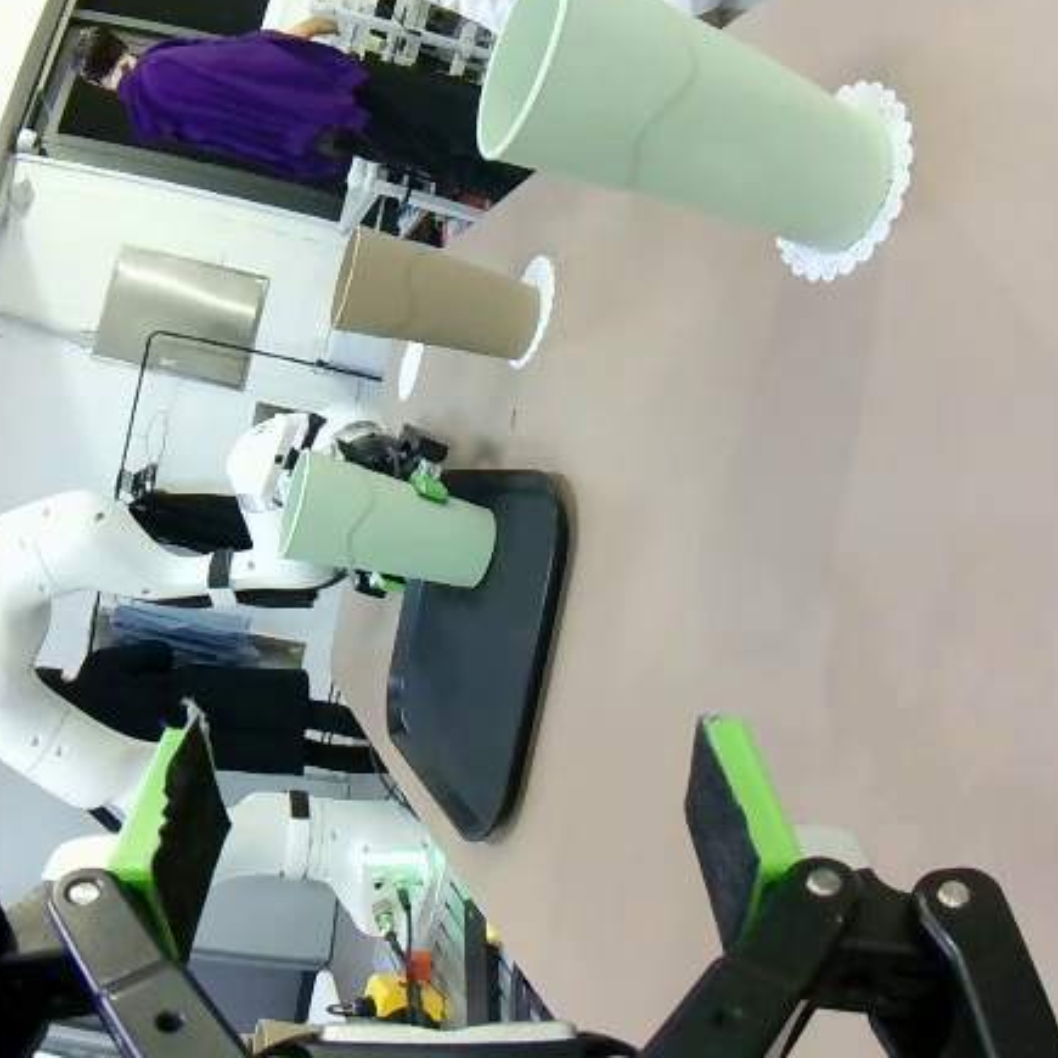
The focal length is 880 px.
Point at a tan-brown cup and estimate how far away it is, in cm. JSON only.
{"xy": [431, 297], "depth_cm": 66.0}
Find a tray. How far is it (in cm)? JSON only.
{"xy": [492, 645], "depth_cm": 64.7}
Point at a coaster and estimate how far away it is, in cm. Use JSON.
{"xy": [541, 273], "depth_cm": 70.3}
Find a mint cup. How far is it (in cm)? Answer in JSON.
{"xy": [687, 110], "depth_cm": 28.5}
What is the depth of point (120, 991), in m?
0.08
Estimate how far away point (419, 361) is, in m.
1.06
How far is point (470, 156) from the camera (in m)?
2.43
